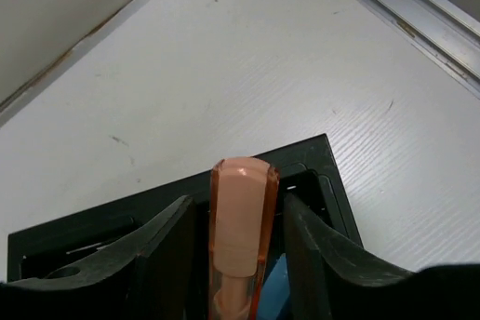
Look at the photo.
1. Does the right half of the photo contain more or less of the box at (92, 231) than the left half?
less
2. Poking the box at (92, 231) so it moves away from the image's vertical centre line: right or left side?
right
